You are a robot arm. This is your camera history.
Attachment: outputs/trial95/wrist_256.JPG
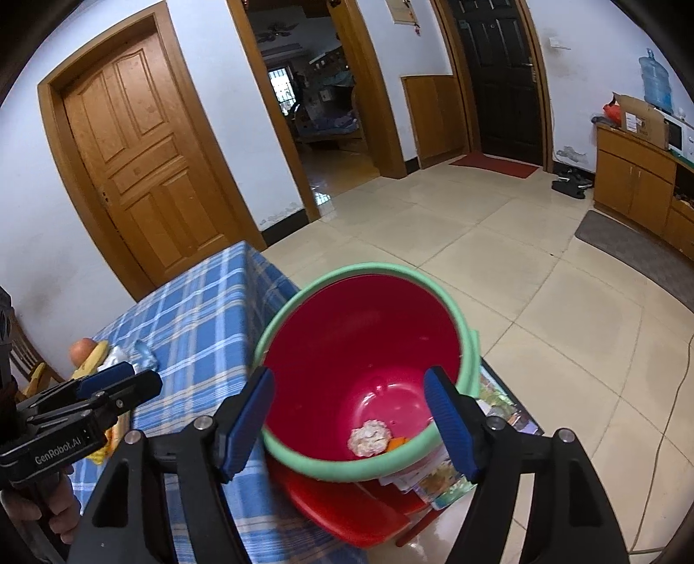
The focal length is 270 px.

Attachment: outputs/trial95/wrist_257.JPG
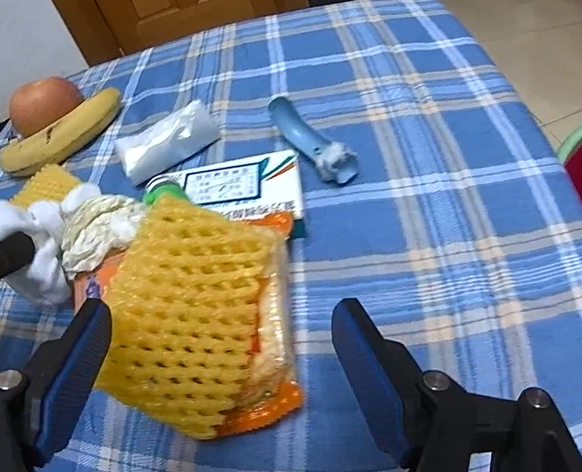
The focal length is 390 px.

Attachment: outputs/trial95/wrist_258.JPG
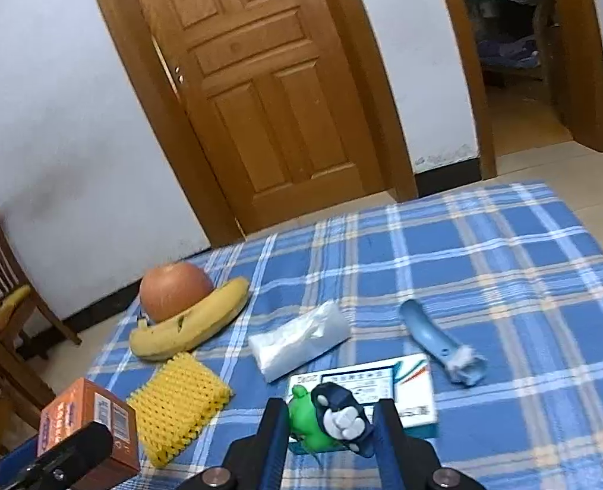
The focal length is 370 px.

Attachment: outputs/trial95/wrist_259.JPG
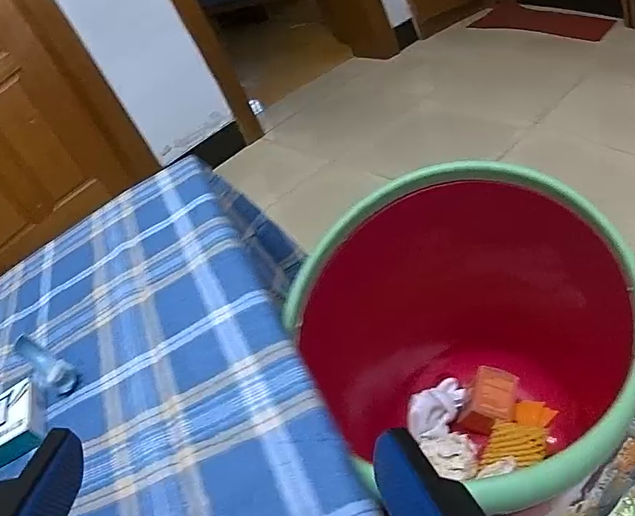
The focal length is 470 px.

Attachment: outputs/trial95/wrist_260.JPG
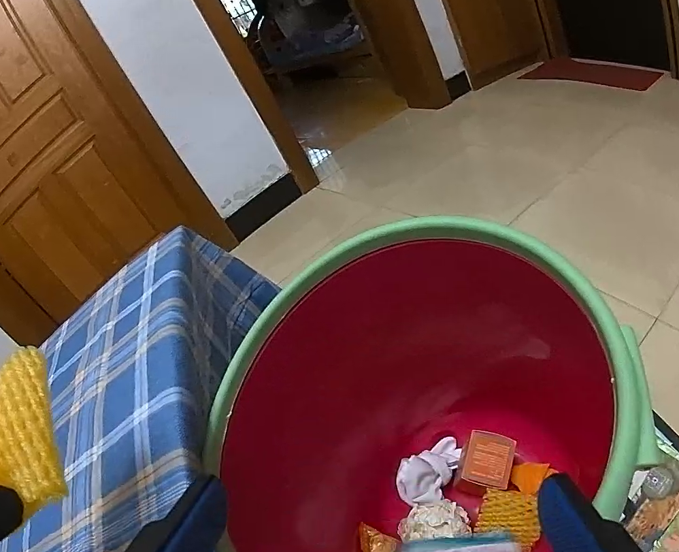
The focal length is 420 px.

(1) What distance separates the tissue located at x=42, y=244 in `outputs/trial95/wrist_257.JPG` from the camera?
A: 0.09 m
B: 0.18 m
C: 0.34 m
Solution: B: 0.18 m
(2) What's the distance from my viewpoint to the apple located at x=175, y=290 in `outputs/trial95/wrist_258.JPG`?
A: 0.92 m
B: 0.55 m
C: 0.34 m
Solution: C: 0.34 m
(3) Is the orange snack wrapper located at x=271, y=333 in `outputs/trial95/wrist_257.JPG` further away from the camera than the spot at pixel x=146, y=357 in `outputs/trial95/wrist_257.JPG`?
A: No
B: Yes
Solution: B: Yes
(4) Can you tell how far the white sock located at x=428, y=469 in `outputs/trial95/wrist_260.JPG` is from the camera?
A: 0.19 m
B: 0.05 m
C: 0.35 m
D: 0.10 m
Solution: C: 0.35 m
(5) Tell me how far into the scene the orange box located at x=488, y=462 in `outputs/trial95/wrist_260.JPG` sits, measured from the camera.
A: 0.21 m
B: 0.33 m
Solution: B: 0.33 m
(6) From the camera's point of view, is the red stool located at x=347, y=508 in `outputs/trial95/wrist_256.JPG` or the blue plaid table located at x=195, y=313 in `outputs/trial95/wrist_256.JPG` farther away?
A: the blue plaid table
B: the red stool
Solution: A: the blue plaid table
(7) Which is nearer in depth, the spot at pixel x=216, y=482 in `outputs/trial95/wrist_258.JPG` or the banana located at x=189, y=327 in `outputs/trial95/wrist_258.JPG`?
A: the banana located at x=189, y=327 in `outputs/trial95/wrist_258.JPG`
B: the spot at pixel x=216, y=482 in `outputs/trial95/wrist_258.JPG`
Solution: B: the spot at pixel x=216, y=482 in `outputs/trial95/wrist_258.JPG`
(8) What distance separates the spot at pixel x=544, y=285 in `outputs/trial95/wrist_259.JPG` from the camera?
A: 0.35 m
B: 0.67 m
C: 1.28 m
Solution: A: 0.35 m
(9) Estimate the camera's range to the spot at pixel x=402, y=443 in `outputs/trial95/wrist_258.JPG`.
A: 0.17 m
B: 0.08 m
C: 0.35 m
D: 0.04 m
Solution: B: 0.08 m
